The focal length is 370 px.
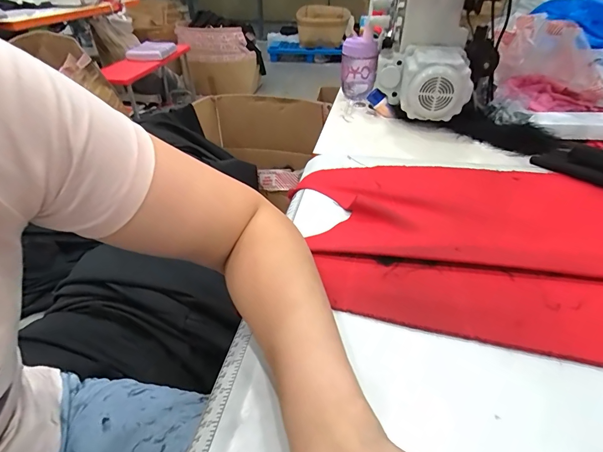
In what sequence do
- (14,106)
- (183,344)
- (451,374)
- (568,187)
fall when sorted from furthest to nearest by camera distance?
(183,344), (568,187), (451,374), (14,106)

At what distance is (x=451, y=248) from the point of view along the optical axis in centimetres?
38.5

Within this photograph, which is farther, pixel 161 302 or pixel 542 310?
pixel 161 302

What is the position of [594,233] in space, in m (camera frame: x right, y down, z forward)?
(0.322, 0.009, 0.403)

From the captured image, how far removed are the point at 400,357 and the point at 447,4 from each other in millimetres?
661

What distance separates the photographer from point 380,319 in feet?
1.053

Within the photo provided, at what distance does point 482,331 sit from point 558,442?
0.288 ft

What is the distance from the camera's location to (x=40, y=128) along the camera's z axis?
0.636 ft

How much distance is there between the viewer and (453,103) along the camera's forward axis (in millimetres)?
659

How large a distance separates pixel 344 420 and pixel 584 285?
0.285m

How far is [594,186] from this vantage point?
1.649 feet

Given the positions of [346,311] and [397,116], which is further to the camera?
[397,116]

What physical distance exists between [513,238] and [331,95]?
171.9 cm

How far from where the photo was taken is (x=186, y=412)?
1.154ft

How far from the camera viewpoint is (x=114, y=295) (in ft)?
2.122

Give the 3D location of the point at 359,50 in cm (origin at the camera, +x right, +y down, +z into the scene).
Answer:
(12.6, -38.5, 80.2)

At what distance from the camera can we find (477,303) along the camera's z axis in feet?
1.089

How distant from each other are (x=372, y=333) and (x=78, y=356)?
446 mm

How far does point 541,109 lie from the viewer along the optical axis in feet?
2.346

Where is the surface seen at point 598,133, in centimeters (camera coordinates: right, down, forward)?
(52.4, -16.3, 64.6)

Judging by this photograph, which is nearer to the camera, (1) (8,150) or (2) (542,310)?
(1) (8,150)

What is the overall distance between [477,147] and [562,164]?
0.475 ft

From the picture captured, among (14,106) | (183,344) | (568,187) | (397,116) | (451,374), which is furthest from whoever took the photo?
(397,116)
